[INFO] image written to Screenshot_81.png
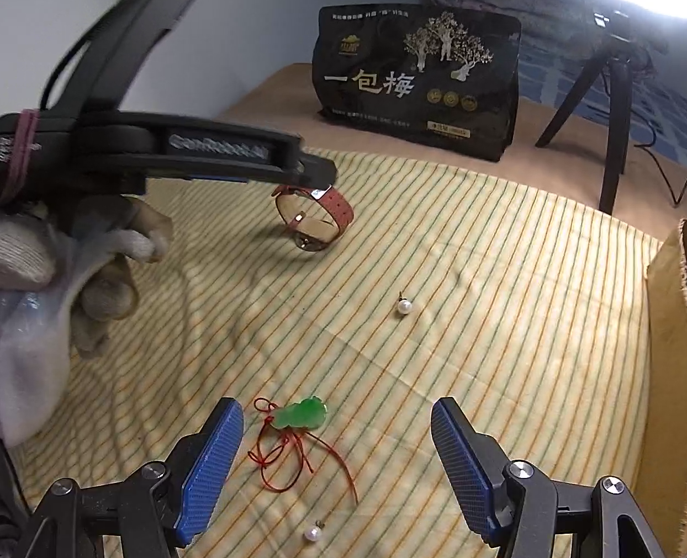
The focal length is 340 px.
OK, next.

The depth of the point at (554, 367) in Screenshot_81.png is 16.5 cm.
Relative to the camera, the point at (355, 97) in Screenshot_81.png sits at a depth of 36.2 cm.
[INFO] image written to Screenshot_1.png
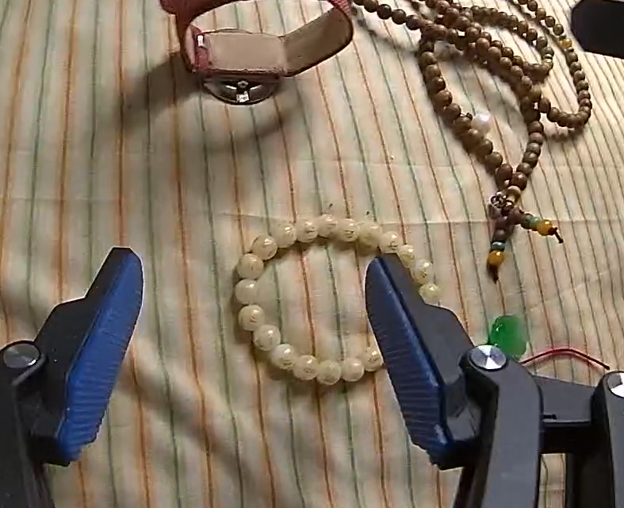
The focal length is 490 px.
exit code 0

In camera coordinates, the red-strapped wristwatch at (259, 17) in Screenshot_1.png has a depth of 17.2 cm.
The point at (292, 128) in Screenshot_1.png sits 16.3 cm from the camera.
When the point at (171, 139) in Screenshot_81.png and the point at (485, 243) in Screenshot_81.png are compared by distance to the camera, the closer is the point at (171, 139) in Screenshot_81.png.
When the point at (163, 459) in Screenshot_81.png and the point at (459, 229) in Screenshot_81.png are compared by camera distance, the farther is the point at (459, 229) in Screenshot_81.png.
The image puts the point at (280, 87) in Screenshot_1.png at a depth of 16.6 cm.
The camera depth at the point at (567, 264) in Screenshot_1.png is 18.3 cm.
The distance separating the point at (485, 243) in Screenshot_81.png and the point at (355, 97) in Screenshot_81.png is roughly 24.5 cm.
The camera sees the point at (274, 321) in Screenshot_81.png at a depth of 21.5 cm.
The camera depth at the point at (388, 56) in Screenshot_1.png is 18.4 cm.
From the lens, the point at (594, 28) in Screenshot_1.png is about 12.6 cm away.
